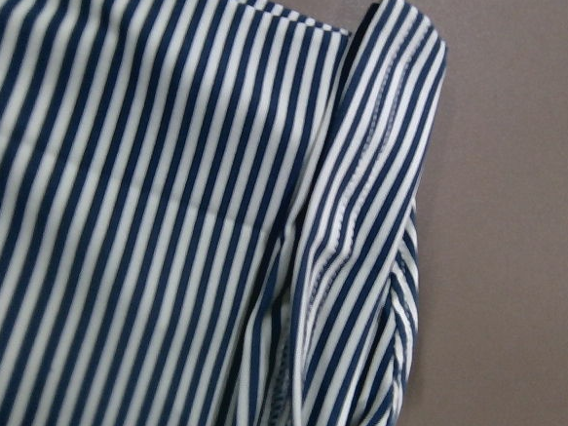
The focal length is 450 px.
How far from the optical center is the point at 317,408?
142mm

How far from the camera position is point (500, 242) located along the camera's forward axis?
0.176 meters

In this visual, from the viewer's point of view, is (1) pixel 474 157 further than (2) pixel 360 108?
Yes

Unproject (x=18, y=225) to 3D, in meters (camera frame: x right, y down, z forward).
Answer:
(-0.074, 0.004, 0.127)

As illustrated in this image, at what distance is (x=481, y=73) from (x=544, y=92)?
3.1 cm

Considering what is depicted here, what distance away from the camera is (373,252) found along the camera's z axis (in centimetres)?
14.8

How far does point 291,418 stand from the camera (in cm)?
13.4

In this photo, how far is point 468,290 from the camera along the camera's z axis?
0.171 m

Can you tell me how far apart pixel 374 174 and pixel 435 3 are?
79mm

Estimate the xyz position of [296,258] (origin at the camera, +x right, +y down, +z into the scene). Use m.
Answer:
(0.004, 0.014, 0.137)

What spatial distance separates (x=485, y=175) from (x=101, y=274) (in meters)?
0.143

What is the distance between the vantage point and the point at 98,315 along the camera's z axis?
133mm

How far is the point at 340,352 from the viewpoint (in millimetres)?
144

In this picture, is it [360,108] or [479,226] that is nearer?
[360,108]

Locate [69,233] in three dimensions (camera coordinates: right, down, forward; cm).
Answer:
(-6.1, 0.6, 13.0)

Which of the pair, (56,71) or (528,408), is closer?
(56,71)

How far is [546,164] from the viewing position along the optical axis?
0.601ft

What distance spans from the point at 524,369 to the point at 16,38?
0.687 feet

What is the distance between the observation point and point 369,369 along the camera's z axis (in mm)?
151

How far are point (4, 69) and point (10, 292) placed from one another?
0.203 ft
